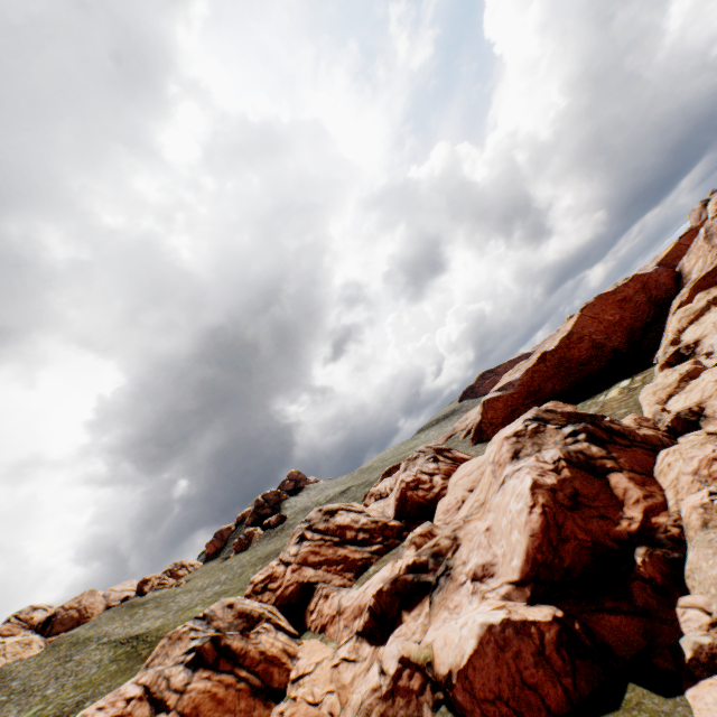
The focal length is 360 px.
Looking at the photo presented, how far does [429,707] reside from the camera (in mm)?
14898

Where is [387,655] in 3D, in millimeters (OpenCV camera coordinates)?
(1401, 14584, 17578)

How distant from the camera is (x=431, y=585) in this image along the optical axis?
2181 centimetres

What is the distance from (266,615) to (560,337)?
49.7 m

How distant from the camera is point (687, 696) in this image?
10258mm

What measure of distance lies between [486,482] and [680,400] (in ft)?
48.8

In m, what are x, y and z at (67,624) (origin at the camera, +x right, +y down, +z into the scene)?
(-51.17, 46.83, 63.09)

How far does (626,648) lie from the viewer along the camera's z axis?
1239 cm

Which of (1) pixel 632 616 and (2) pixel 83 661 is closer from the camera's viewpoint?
(1) pixel 632 616

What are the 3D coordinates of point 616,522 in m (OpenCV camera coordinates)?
(11.19, 7.11, 15.53)

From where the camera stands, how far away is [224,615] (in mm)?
26969

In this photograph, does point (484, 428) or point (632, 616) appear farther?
point (484, 428)

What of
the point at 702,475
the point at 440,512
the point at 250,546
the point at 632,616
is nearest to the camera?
the point at 632,616

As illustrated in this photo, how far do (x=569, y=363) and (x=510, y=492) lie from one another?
136 ft

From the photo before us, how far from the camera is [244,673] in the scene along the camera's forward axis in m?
22.2

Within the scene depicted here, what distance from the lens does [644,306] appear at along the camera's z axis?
55031 millimetres

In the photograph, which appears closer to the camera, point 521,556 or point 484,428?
point 521,556

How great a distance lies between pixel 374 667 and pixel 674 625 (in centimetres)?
1310

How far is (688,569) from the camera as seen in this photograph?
1298cm

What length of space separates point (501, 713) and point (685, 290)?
4502 cm

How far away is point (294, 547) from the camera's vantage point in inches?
1457

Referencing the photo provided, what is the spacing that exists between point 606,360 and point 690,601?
4831cm

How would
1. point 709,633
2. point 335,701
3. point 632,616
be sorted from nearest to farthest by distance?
point 709,633
point 632,616
point 335,701
